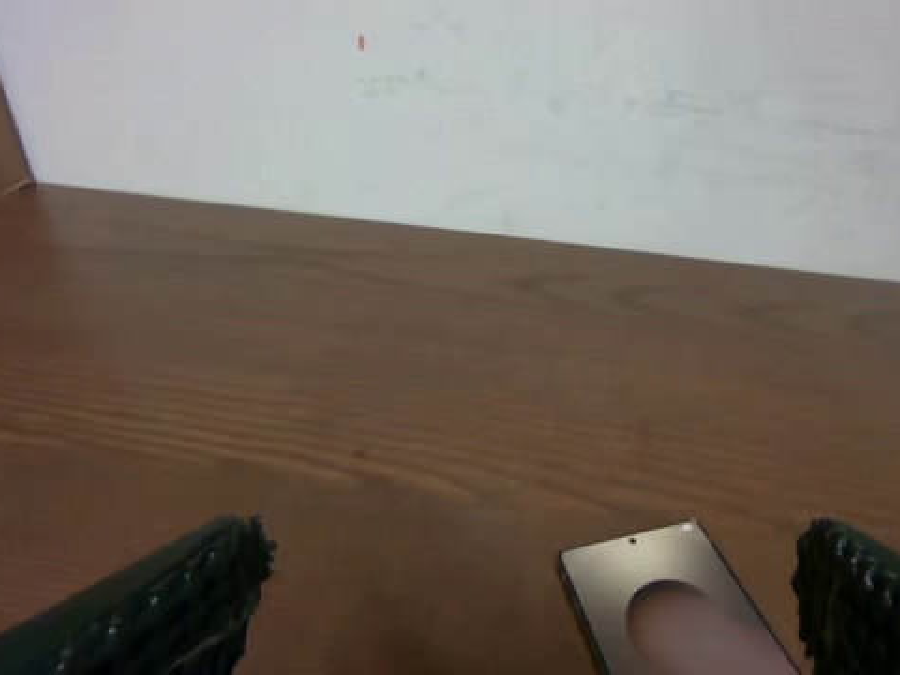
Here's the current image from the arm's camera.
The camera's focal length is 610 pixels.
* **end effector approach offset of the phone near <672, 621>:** 10.7 centimetres
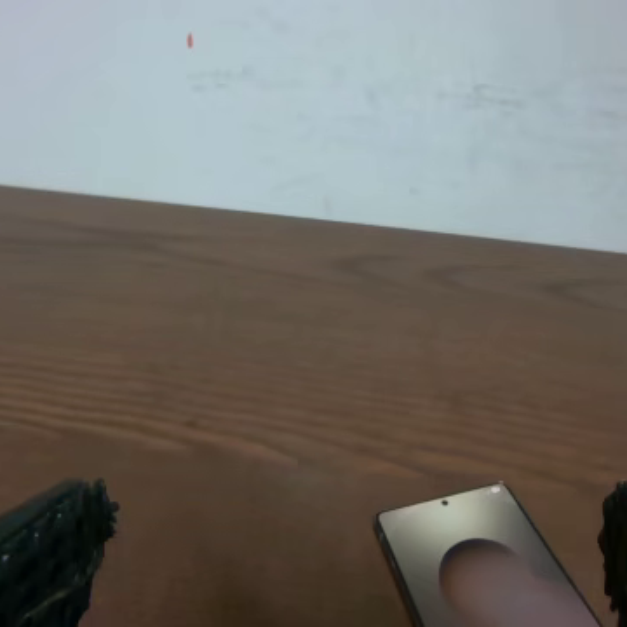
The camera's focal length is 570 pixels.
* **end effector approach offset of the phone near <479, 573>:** 10.8 centimetres
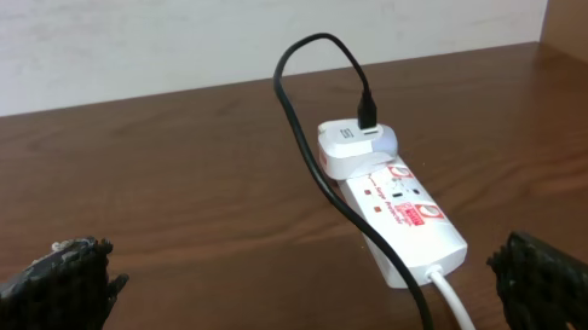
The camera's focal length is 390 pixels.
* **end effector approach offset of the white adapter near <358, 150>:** 22.9 centimetres
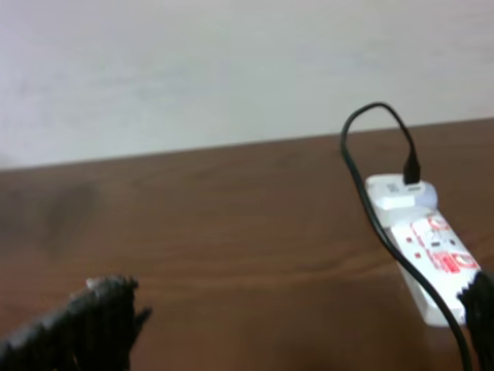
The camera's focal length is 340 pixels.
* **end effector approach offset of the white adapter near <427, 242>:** 20.0 centimetres
